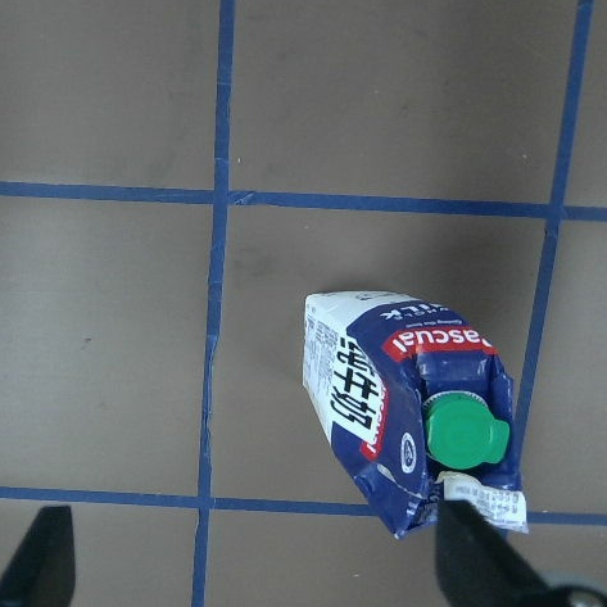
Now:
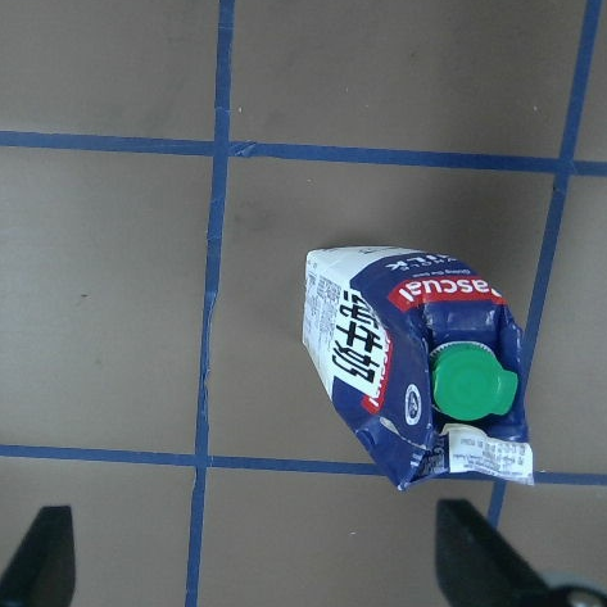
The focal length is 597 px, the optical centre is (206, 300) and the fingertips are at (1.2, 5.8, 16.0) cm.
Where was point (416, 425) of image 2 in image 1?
[411, 473]
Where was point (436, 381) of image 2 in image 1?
[430, 430]
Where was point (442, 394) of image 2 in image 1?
[436, 443]
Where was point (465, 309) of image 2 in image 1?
[456, 360]
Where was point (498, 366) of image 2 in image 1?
[490, 415]
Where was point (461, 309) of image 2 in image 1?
[453, 360]
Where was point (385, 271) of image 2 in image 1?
[380, 320]
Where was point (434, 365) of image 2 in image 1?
[428, 415]
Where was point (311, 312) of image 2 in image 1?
[310, 356]
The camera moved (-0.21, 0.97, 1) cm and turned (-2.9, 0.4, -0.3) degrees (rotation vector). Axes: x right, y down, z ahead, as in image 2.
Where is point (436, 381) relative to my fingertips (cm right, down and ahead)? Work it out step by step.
Match in image 1: (430, 430)
Lens distortion: small
Corrected for the turn = (430, 430) rotated by (2.9, -0.4, 0.3) degrees = (423, 400)
Disparity in y = 400 − 381 = 19 px
Pixels from centre = 400 − 300 = 100 px
Depth = (focal length × move down − pixels from centre × move ahead) / disparity = (597 × 0.97 − 100 × 1) / 19 = (579.09 − 100) / 19 = 479.09 / 19 = 25.2 cm
Right of the camera = (x − centre x) × depth / focal length = (436 − 206) × 25.2 / 597 = 9.7 cm
Down from the camera = (y − centre y) × depth / focal length = (381 − 300) × 25.2 / 597 = 3.4 cm
Offset = (right, down, depth) − fingertips = (9.7, 3.4, 25.2) − (1.2, 5.8, 16.0) = (8.5, -2.4, 9.2) cm
Between the fingers? no
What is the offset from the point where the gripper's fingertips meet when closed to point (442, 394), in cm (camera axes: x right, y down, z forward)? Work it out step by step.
Match in image 1: (436, 443)
Lens distortion: small
Corrected for the turn = (436, 443) rotated by (2.9, -0.4, 0.3) degrees = (428, 412)
Disparity in y = 412 − 394 = 18 px
Pixels from centre = 412 − 300 = 112 px
Depth = (focal length × move down − pixels from centre × move ahead) / disparity = (597 × 0.97 − 112 × 1) / 18 = (579.09 − 112) / 18 = 467.09 / 18 = 25.9 cm
Right of the camera = (x − centre x) × depth / focal length = (442 − 206) × 25.9 / 597 = 10.2 cm
Down from the camera = (y − centre y) × depth / focal length = (394 − 300) × 25.9 / 597 = 4.1 cm
Offset = (right, down, depth) − fingertips = (10.2, 4.1, 25.9) − (1.2, 5.8, 16.0) = (9.0, -1.7, 9.9) cm
Between the fingers? no
